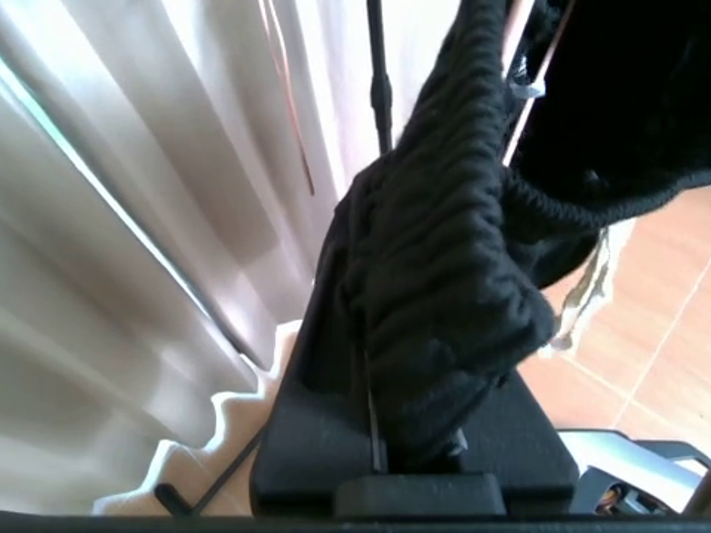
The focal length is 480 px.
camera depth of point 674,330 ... 1.31 metres
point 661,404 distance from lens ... 1.22 metres
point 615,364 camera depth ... 1.29 metres
